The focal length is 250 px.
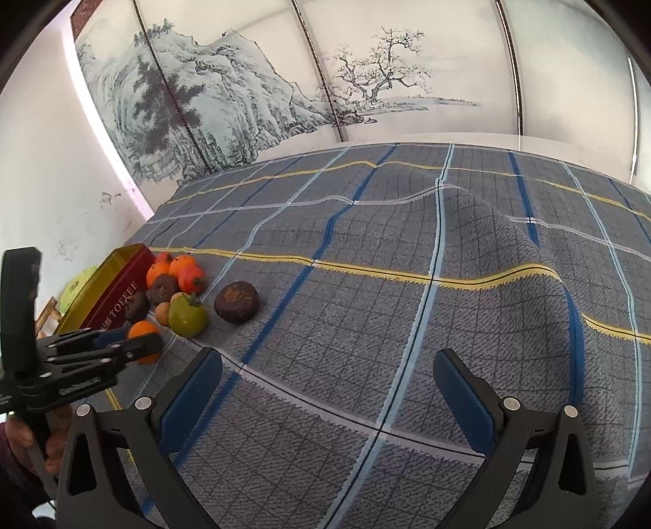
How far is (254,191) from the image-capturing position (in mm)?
422

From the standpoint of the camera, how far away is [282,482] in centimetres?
10.0

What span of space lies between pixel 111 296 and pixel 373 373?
33.0cm

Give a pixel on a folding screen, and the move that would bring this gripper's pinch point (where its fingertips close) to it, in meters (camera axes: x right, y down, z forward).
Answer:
(285,90), offset (-0.114, -0.550, 0.420)

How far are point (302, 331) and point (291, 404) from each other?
2.09 inches

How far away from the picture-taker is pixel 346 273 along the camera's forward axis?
0.202m

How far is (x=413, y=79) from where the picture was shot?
0.439 meters

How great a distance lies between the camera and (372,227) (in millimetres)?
233

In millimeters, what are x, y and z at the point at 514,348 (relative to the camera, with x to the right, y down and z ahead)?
(108, 41, 109)

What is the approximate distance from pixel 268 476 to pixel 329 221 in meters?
0.234

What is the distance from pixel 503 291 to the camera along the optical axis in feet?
0.425

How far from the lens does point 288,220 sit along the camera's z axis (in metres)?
0.292

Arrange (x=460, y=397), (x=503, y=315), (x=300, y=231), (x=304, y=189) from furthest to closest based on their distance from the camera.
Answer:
(x=304, y=189) → (x=300, y=231) → (x=503, y=315) → (x=460, y=397)

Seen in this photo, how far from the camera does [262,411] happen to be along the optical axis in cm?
13.5

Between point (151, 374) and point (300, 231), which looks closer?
point (151, 374)

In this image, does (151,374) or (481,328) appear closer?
(481,328)

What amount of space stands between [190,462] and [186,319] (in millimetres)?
115

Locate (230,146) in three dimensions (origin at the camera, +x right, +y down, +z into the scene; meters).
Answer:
(-0.319, -0.427, 0.708)

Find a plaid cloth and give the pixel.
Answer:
(407, 309)
